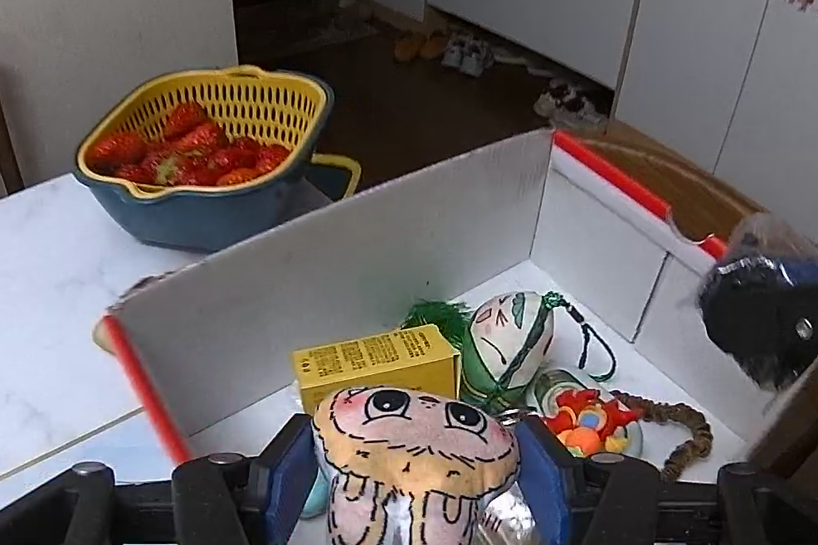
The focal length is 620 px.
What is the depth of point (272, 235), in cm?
28.3
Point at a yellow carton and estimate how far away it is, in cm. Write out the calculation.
Position in the image: (373, 371)
Opposite edges: (294, 379), (459, 359)
Size in the image = √((459 − 294)² + (379 − 359)²) = 166 px
Physical size ≈ 7.3 cm
Distance = focal length × physical size ÷ size in the image = 620 × 7.3 ÷ 166 = 27.3 cm
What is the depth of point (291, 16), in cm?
267.2
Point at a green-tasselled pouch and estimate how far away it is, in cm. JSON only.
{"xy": [510, 338], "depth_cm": 31.3}
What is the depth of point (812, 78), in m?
1.340
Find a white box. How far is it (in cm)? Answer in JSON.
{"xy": [340, 267], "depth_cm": 32.3}
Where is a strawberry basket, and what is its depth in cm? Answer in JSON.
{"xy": [207, 151], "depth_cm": 43.1}
